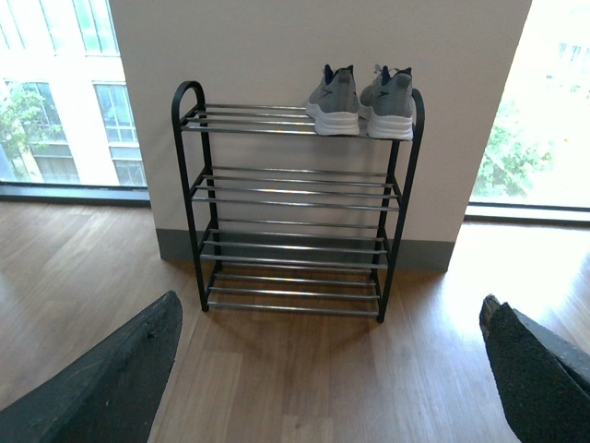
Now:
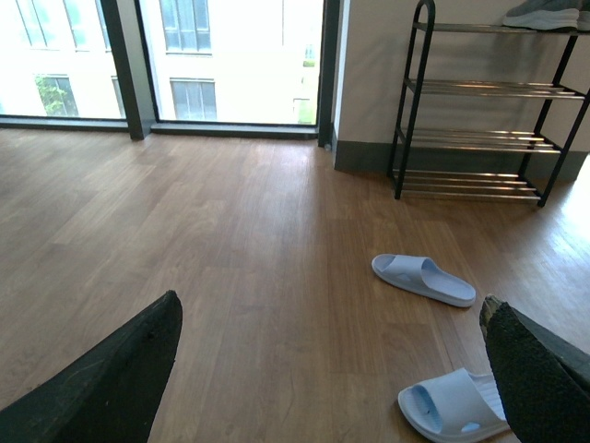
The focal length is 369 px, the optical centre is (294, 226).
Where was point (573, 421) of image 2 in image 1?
on the gripper
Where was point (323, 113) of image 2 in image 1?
hidden
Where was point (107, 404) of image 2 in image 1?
on the gripper
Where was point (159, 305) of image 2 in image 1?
on the gripper
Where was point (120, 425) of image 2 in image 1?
on the gripper
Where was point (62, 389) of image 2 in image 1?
on the gripper
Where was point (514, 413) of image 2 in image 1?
on the gripper
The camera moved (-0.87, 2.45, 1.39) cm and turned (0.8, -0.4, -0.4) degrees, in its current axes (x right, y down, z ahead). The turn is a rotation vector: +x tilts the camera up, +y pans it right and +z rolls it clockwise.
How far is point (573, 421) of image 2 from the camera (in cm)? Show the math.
In image 1: it moves with the camera, so can't triangulate
Depth by eye ≈ 7.1 cm
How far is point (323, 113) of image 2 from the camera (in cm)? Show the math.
In image 1: hidden, so can't triangulate
Depth by eye ≈ 150.5 cm
